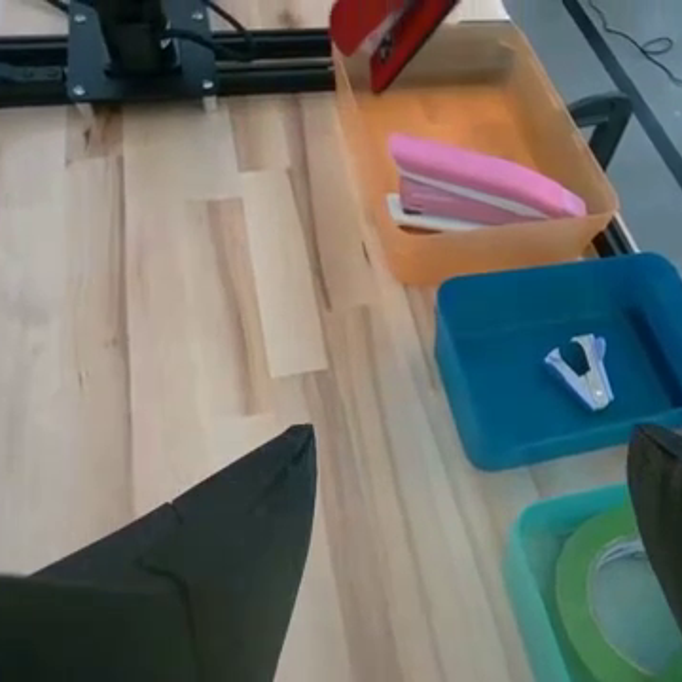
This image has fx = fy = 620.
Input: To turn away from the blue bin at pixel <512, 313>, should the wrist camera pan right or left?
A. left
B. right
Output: A
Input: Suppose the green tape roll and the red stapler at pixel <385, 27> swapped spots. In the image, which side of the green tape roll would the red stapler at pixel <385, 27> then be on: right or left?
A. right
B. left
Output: A
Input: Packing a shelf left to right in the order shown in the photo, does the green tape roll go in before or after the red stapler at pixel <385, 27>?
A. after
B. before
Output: A
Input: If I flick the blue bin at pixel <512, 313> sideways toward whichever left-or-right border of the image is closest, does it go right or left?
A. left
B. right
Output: B
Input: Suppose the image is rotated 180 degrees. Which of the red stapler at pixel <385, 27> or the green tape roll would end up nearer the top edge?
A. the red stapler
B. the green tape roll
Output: B
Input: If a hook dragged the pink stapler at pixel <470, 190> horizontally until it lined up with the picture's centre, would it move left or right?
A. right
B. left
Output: B
